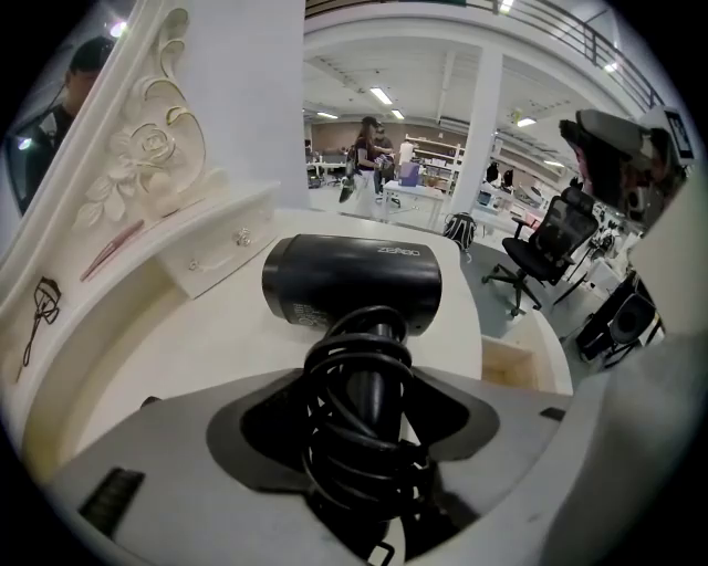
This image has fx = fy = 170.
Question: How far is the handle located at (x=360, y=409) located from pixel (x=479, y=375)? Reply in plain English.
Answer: Close to 4.5 inches.

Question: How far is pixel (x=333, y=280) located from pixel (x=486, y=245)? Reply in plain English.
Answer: Close to 100.4 inches.

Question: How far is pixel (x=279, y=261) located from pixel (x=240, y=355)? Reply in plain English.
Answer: Close to 3.6 inches.

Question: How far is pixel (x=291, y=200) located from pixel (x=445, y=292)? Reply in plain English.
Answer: Close to 19.3 inches.

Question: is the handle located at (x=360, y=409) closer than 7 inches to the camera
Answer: Yes

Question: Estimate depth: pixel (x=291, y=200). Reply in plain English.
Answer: It's roughly 18.2 inches from the lens.

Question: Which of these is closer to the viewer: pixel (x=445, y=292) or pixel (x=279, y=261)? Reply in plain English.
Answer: Pixel (x=279, y=261), by the look of it.

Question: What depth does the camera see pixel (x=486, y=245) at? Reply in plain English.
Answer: I'd estimate 73.8 inches.

